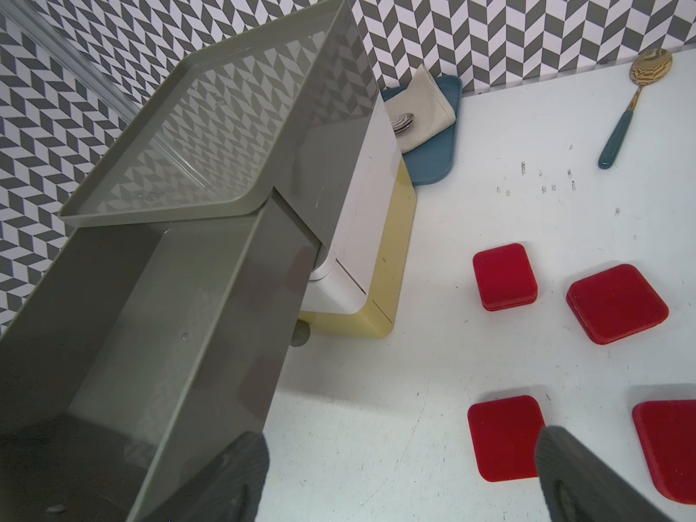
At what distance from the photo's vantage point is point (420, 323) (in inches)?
12.19

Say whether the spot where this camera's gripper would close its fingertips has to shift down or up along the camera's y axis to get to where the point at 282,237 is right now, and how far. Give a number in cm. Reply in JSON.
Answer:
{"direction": "up", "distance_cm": 6.7}

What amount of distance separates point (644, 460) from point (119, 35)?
35.45 inches

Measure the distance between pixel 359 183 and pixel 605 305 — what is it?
23.4cm

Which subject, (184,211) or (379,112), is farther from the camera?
(379,112)

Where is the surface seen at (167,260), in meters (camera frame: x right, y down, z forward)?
(-0.159, 0.001, 0.282)

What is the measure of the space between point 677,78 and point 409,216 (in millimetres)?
367

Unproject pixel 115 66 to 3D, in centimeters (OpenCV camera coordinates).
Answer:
(-45.4, -35.7, 65.5)

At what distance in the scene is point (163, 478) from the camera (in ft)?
0.389

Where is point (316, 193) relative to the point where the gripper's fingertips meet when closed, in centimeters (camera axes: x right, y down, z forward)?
(-3.1, -9.5, 10.5)

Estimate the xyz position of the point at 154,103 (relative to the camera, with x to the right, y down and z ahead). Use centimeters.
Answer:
(-17.4, -13.3, 29.6)

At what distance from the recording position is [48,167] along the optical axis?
63.9 cm

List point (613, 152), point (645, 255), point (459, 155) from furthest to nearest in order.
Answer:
point (459, 155)
point (613, 152)
point (645, 255)

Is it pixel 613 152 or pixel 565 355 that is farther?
pixel 613 152

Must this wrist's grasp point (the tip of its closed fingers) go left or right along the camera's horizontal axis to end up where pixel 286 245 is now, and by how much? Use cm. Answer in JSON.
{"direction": "left", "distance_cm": 4.6}

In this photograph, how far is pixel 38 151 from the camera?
630mm

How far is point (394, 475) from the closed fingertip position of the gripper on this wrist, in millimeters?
207

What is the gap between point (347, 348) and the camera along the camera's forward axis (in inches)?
13.07

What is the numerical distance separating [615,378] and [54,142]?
94.5cm

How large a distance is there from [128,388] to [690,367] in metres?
0.433

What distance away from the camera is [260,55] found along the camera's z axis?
0.274 m

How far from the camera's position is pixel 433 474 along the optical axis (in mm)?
240

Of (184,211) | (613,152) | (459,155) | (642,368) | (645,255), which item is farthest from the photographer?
(459,155)

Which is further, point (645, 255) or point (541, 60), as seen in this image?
point (541, 60)

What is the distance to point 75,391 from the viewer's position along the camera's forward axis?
25.1cm

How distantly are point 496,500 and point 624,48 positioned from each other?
1.793 feet

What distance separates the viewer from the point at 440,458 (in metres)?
0.244
